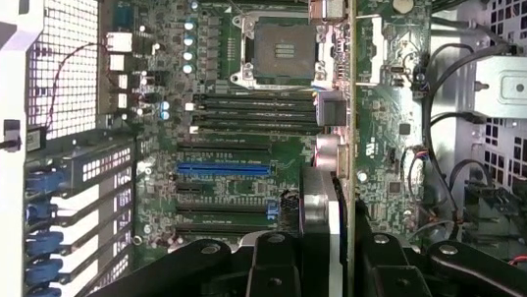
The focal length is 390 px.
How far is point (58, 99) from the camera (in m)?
0.281
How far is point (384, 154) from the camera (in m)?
0.381
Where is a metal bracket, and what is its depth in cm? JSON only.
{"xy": [515, 88], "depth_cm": 30.1}
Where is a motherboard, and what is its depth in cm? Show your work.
Pixel: (228, 81)
Endpoints: (114, 109), (419, 109)
Span in the image = 419 - 114 = 305 px
Actual span ≈ 29.3 cm
Depth = focal length × actual span / span in the image = 390 × 29.3 / 305 = 37.5 cm
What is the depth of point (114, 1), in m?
0.358
